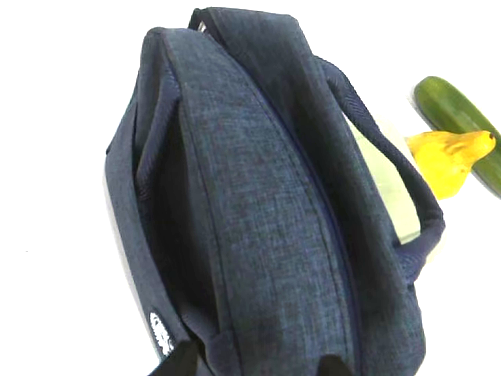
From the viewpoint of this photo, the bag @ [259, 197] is 16 cm away.
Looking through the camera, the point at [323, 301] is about 16 cm away.
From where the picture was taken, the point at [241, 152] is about 17 cm away.
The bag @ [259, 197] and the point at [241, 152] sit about 2 cm from each other.
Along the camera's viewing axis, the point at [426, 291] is 40 cm out.
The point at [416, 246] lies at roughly 20 cm from the camera.
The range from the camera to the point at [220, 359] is 16 cm.
